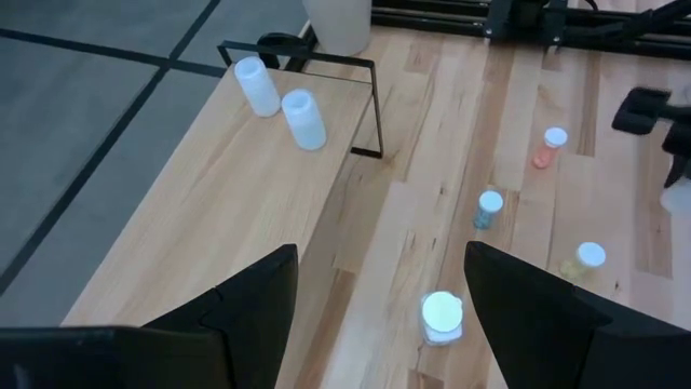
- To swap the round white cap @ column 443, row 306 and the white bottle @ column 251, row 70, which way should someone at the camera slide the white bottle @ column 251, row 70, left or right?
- Right.
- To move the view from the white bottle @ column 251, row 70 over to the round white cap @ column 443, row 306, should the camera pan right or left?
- Right.
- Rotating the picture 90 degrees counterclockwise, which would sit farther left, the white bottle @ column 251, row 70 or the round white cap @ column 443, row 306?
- The white bottle.
